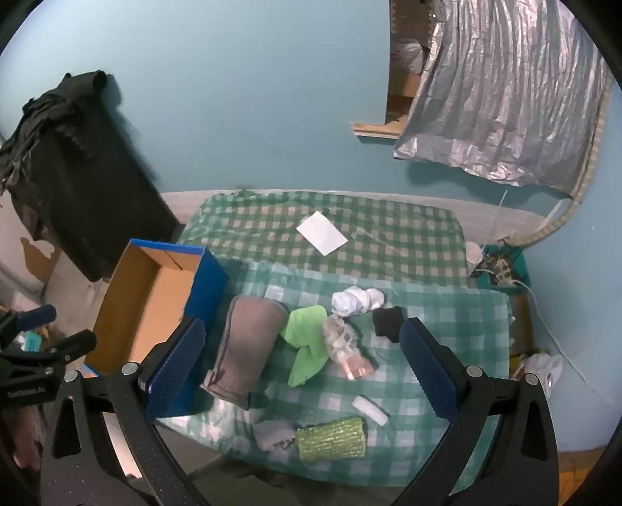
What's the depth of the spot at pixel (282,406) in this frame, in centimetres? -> 34.0 cm
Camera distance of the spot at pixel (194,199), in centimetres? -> 112.8 cm
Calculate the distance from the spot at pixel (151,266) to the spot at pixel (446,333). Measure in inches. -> 26.2 in
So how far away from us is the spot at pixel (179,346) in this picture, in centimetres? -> 8.0 cm
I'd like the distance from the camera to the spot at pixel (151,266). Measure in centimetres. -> 51.3 cm
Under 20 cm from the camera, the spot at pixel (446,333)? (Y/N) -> N
